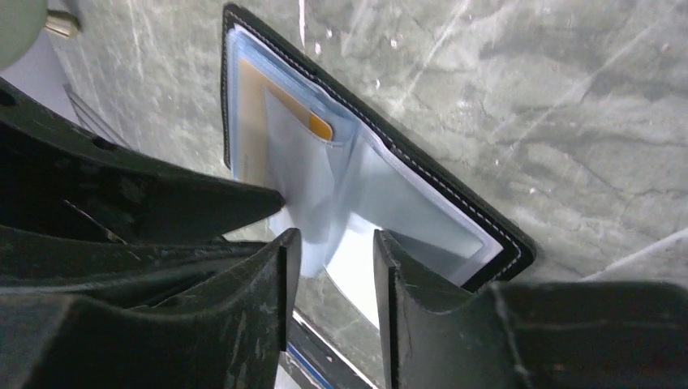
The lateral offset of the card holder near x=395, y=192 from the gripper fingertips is 2.3 centimeters right.
